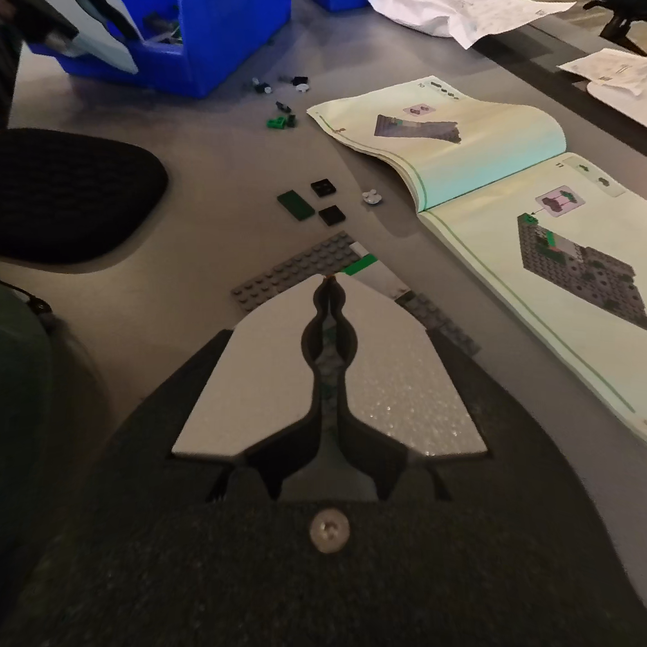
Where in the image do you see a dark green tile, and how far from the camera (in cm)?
(296, 205), 26.4 cm

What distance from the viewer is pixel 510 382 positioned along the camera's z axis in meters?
0.19

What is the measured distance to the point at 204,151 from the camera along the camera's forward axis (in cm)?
30.3

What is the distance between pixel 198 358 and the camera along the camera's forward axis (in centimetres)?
8.8

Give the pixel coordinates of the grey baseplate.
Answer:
(298, 272)

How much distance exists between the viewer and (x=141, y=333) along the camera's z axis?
20.9 cm

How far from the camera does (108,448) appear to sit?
6.8cm

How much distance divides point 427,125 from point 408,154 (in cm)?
7.8

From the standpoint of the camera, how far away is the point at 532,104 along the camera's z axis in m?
0.34

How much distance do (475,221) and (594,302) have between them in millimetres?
97

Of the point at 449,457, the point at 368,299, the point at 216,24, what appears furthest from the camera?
the point at 216,24

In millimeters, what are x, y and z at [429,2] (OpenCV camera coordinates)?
(137, -419, 394)

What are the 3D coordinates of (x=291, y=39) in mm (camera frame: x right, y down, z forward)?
(-46, -400, 431)

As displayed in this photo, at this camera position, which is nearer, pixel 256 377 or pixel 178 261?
pixel 256 377

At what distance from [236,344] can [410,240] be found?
0.631 ft

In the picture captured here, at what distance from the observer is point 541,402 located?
18.6cm

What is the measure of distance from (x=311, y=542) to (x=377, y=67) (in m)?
0.50

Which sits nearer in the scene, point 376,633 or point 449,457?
point 376,633

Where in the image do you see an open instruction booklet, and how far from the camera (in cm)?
(489, 161), 26.7 cm

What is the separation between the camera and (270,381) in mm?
81
